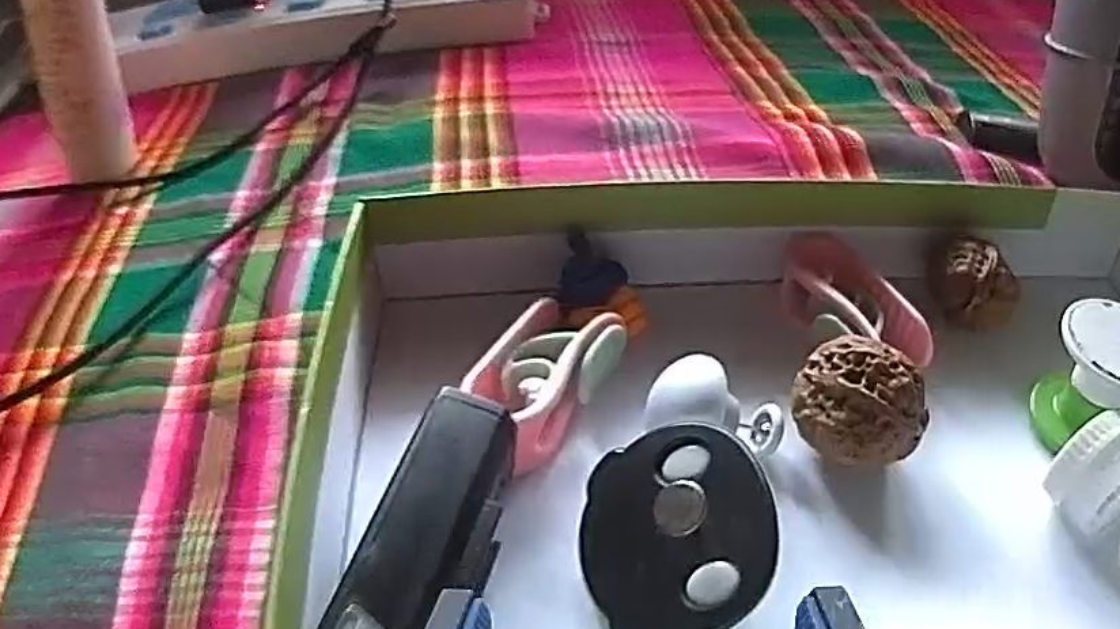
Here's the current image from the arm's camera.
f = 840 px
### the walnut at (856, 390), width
3.0 centimetres

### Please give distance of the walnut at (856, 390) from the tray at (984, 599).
5.5 centimetres

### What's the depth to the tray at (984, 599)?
17.0 centimetres

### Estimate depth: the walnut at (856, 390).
17.8 centimetres

